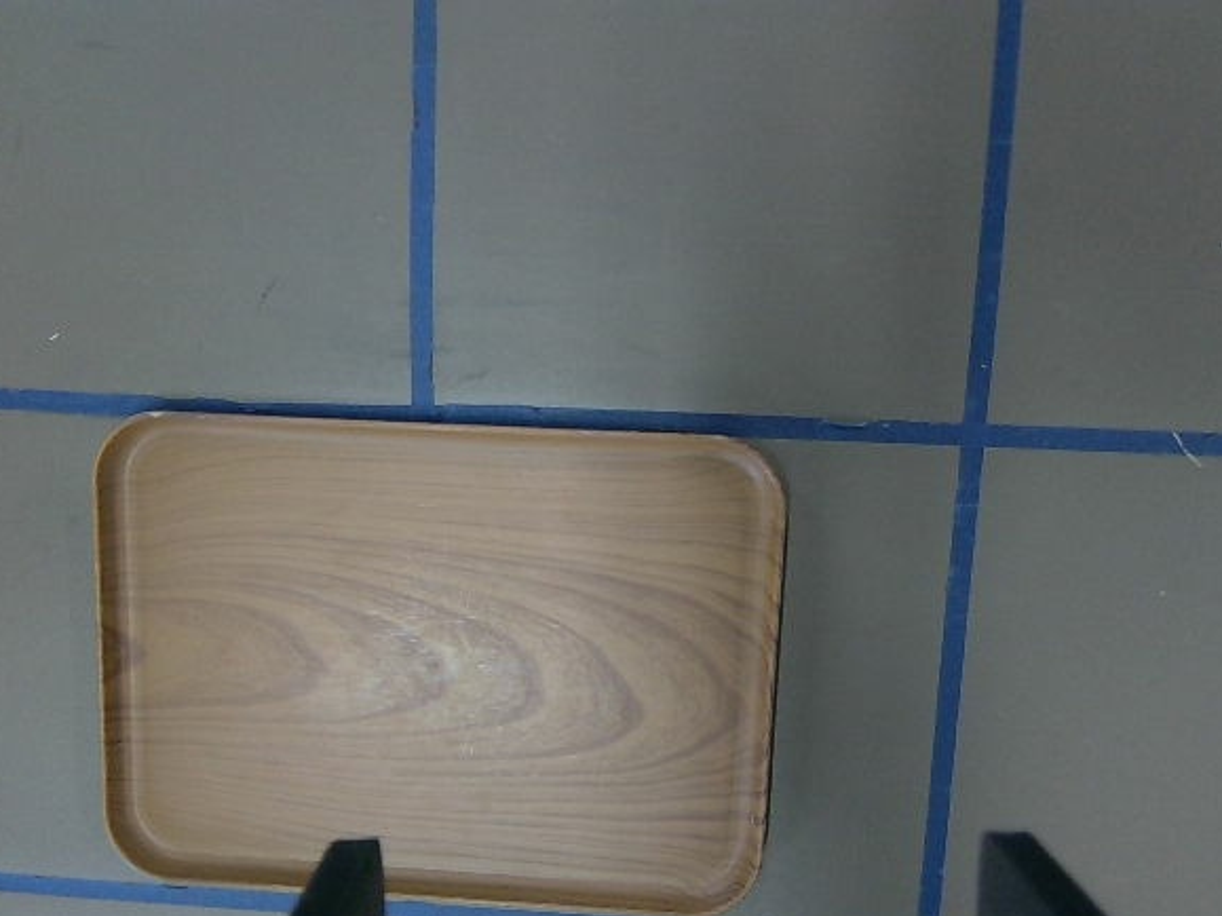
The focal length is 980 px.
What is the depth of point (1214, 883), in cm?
45.2
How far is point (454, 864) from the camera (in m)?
0.470
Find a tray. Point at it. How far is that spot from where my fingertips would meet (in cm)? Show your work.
Where the fingertips would meet: at (674, 861), depth ~ 16.0 cm
Tray: at (478, 649), depth ~ 45.5 cm
Forward = object depth - fingertip depth = 45.5 - 16.0 = 29.5 cm
Right of the fingertips ~ -6.9 cm
Down from the fingertips ~ 0.7 cm
Straight-line distance = sqrt(forward**2 + right**2 + down**2) = sqrt(29.5**2 + (-6.9)**2 + 0.7**2) = 30.3 cm
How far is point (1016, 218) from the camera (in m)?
0.418
